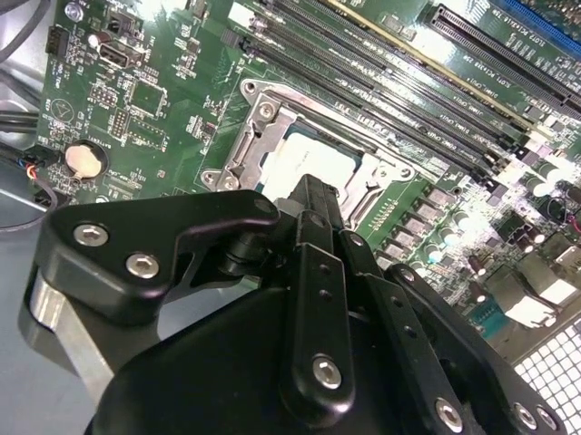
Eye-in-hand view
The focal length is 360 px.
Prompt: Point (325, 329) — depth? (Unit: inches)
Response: About 2.8 inches.

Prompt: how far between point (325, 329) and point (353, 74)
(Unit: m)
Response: Looks like 0.139 metres.

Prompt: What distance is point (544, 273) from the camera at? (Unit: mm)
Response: Depth: 204 millimetres.

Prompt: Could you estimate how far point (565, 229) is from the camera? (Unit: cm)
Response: 20.7 centimetres from the camera.

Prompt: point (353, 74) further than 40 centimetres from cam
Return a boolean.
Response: False

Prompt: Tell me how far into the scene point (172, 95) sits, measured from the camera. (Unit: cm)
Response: About 18.6 centimetres.

